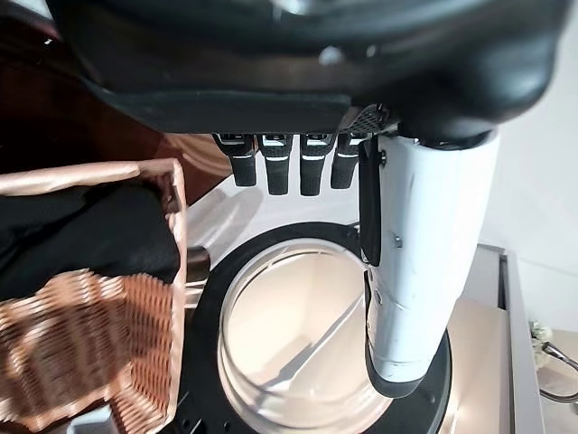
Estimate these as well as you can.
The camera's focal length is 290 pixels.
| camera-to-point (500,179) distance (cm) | 127 |
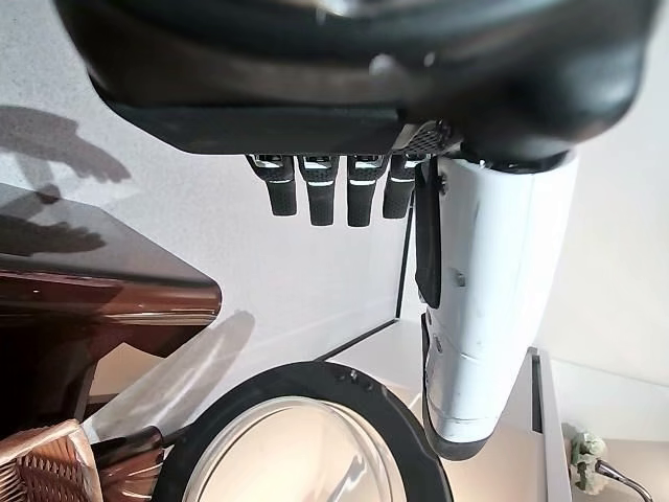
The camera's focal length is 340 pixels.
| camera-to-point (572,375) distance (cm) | 134 |
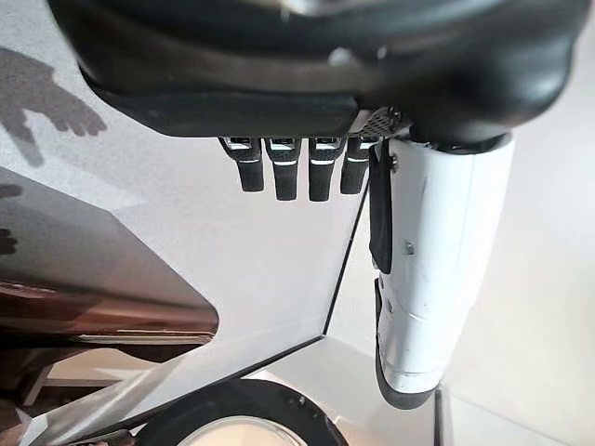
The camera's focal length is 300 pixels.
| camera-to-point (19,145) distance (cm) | 45 |
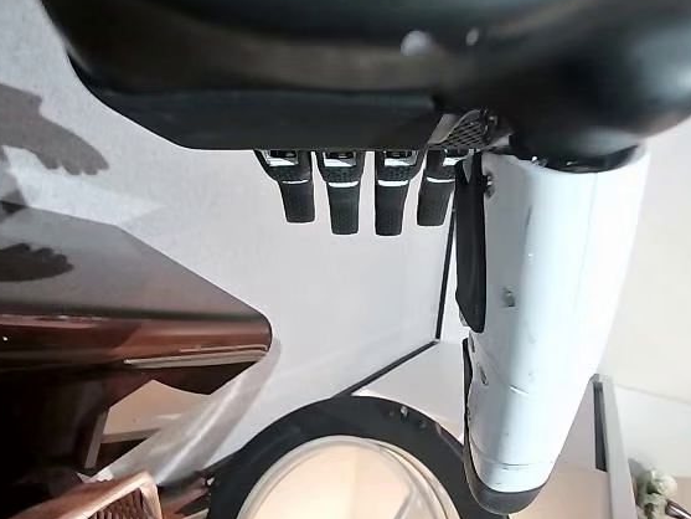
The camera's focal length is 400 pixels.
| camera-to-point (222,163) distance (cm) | 76 |
